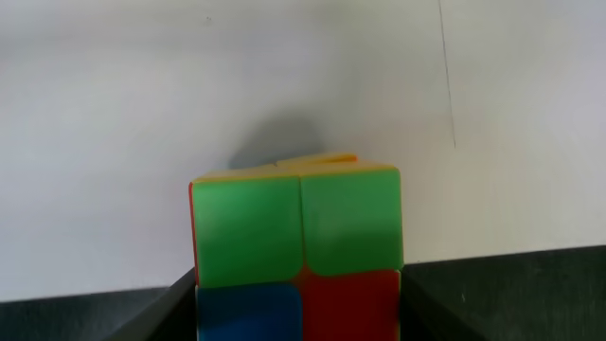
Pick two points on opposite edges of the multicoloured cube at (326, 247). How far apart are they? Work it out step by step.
Real size ≈ 5.1 cm
Opposite edges: (194, 247), (401, 247)
Size in the image = 401 - 194 = 207 px
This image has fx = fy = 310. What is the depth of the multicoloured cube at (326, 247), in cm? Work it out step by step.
Depth = focal length * real size / size in the image = 310 * 5.1 / 207 = 7.6 cm
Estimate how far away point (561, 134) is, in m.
0.16
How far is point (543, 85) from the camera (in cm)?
16.3
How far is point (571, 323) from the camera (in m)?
0.24
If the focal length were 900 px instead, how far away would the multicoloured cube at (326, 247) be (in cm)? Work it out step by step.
Depth = focal length * real size / size in the image = 900 * 5.1 / 207 = 22.2 cm
